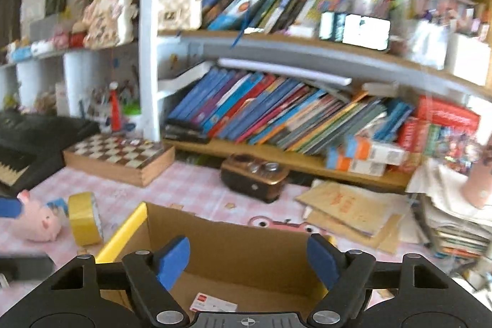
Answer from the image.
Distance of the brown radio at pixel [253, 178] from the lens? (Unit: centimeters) The brown radio at pixel [253, 178] sits about 53.4 centimeters away.
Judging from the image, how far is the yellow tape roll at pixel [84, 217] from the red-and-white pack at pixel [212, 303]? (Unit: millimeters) Roughly 233 millimeters in a straight line.
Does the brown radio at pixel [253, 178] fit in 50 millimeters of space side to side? no
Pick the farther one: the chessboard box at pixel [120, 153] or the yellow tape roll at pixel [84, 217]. The chessboard box, it's more distant.
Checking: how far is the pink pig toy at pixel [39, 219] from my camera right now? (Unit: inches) It's about 13.7 inches away.
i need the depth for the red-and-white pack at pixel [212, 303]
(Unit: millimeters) 309 millimeters, roughly.
